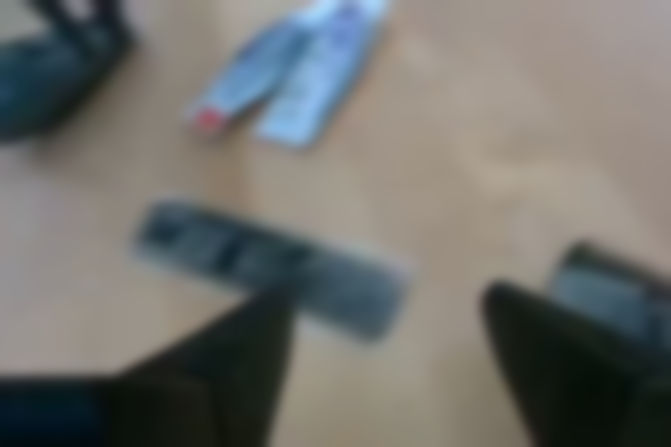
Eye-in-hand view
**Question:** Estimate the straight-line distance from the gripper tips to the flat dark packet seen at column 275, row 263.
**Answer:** 6.6 centimetres.

